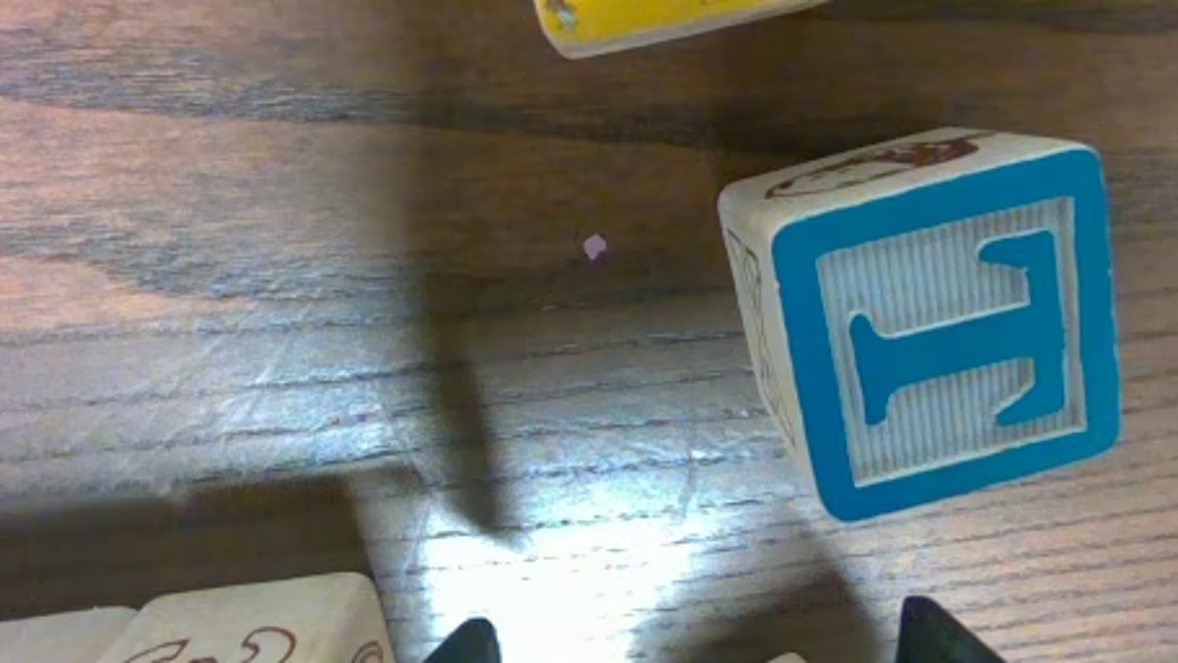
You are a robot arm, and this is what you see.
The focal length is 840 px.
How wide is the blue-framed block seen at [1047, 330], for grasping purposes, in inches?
1.2
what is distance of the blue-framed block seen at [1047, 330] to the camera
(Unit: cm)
7.6
